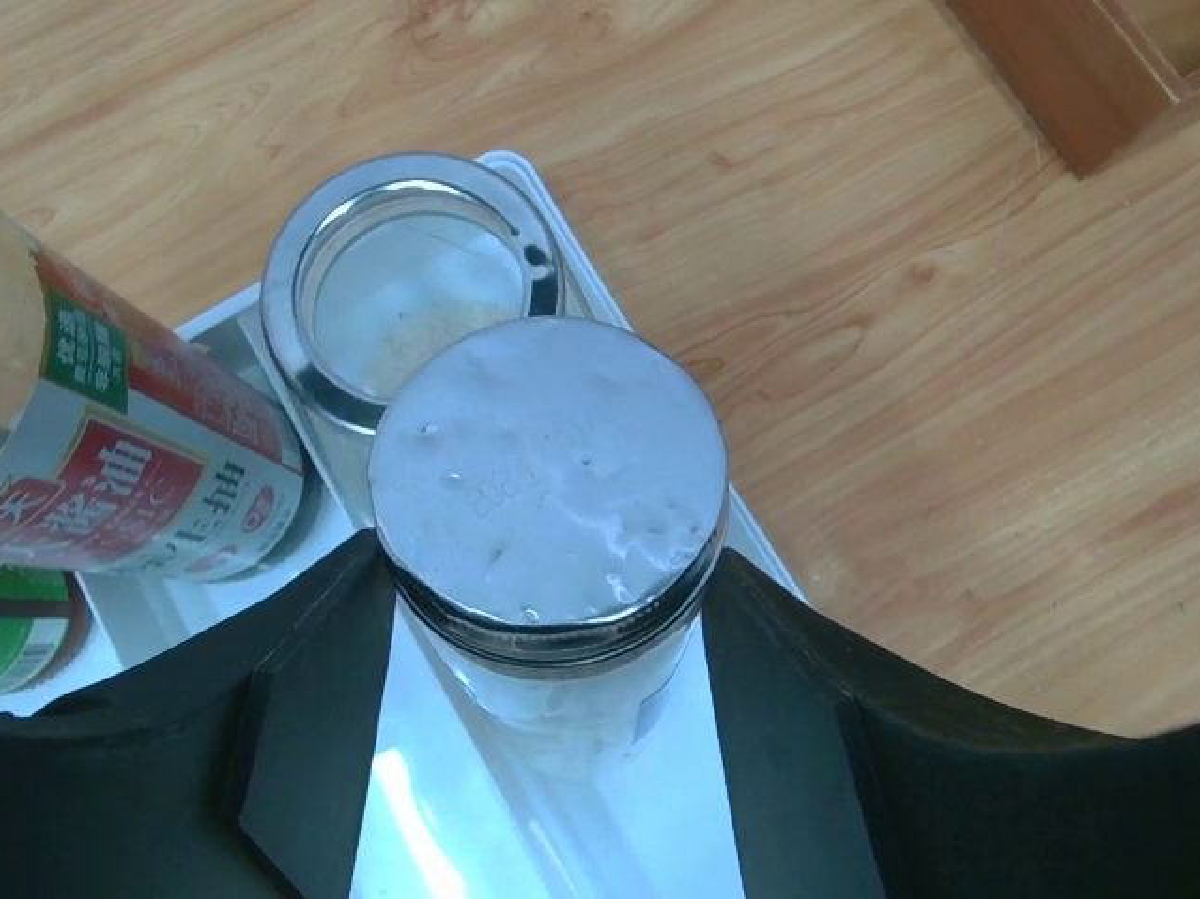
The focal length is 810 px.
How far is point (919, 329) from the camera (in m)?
0.286
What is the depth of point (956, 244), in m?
0.291
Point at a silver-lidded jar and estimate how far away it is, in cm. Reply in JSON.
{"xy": [551, 488], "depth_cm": 12.1}
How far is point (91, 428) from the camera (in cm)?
14.5
